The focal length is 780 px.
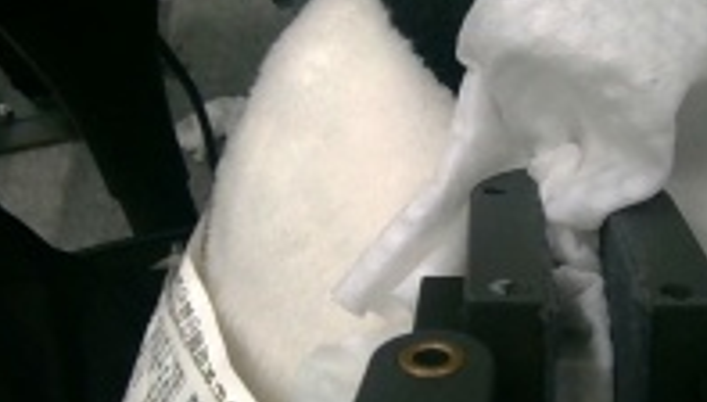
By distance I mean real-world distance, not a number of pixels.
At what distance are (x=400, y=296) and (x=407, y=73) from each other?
0.044m

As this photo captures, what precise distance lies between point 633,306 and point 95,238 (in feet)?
4.273

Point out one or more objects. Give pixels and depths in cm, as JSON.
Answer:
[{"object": "white wet wipe", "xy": [622, 84], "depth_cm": 8.6}]

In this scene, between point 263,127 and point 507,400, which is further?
point 263,127

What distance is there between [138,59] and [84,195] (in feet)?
2.888

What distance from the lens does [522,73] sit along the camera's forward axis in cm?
9.3

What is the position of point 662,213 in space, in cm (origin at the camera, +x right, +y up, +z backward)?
(3.7, -0.2, -8.8)

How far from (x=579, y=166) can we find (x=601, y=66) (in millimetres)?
15

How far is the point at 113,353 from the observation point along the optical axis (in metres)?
0.435

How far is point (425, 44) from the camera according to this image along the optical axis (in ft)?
0.445

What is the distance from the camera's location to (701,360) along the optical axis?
0.232ft

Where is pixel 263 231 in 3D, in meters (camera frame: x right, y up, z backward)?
(-0.014, -0.005, -0.133)

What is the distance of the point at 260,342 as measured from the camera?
0.424 feet

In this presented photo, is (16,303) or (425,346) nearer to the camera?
(425,346)

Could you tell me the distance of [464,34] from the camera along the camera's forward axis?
0.095m

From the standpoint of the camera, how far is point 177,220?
2.230ft

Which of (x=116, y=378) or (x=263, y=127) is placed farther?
(x=116, y=378)

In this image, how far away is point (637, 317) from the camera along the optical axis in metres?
0.074
